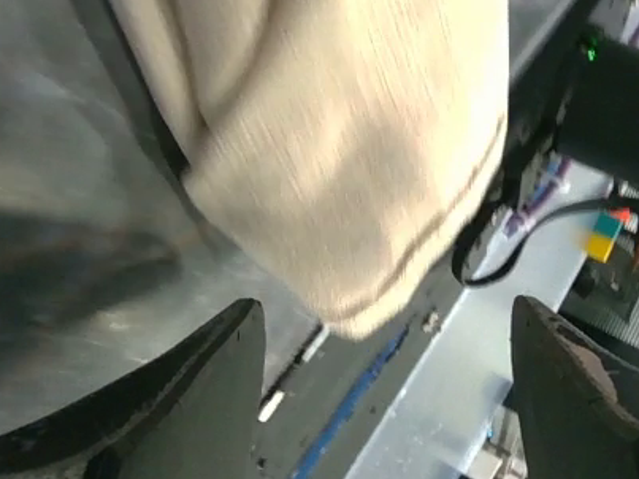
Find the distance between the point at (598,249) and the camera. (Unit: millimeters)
about 792 millimeters
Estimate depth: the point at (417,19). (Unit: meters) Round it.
about 0.12 meters
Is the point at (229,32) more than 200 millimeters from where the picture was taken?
no
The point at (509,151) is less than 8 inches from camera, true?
no
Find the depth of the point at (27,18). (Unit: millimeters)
about 95 millimeters
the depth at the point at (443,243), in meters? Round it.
about 0.18 meters
